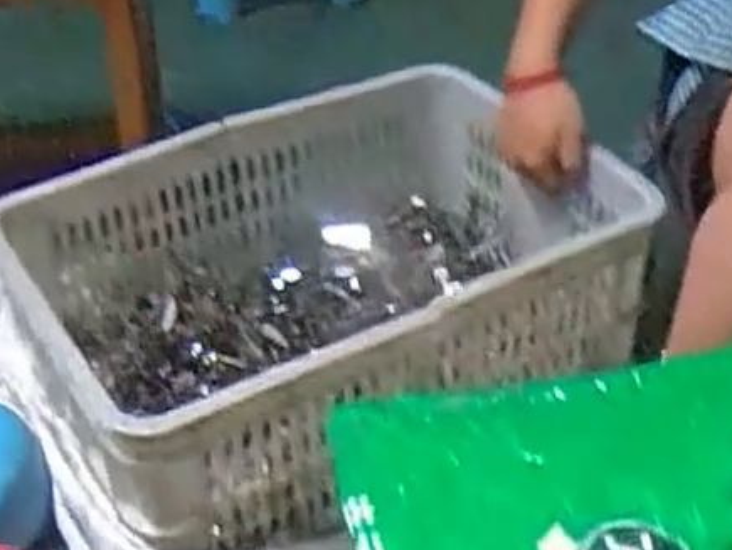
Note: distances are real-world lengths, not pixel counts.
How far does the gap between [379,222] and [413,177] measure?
4.42 inches

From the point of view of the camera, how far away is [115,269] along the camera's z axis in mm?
1142

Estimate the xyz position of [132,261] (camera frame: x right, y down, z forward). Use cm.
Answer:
(-23.6, -1.4, 114.5)

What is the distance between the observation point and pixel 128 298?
1.111 meters

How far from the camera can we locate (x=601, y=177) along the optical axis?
1.038 metres

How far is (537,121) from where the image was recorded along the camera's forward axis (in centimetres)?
106.5

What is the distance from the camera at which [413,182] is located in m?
1.254

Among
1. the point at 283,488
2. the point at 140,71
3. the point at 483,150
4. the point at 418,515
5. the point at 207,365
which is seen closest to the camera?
the point at 418,515

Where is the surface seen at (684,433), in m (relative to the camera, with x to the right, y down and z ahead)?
(0.165, 0.082, 0.599)

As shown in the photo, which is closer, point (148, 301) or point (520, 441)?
point (520, 441)

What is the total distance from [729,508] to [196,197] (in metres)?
0.664

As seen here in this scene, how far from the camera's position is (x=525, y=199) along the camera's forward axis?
112.2 cm

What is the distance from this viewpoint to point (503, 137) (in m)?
1.118

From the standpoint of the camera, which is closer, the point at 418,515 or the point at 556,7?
the point at 418,515

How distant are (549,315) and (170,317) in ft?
1.170

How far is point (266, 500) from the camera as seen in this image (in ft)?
3.014

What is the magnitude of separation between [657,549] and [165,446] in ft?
1.215

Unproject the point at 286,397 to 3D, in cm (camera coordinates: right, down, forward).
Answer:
(-5.9, 9.2, 85.6)

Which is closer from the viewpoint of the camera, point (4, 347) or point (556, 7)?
point (4, 347)

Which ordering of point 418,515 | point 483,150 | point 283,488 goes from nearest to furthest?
point 418,515
point 283,488
point 483,150

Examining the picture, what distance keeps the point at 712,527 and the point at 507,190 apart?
61.4 cm

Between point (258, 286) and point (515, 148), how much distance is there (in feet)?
0.960

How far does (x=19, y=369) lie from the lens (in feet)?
3.181
